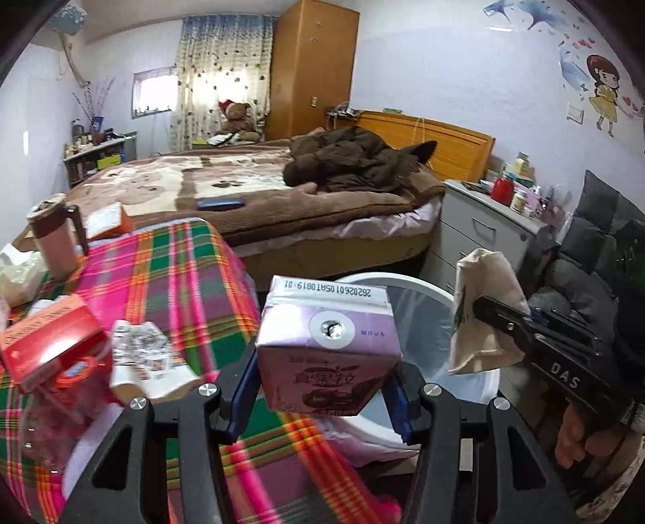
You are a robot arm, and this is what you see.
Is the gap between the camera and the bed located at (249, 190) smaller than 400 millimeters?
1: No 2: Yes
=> 1
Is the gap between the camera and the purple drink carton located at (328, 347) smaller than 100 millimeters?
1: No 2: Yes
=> 2
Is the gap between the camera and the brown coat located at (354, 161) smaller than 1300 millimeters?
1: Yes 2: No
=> 1
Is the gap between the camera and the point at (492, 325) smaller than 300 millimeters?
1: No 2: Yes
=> 2
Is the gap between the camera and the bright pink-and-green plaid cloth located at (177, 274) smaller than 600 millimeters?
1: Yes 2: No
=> 1
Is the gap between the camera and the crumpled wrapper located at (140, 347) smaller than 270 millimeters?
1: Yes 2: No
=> 1
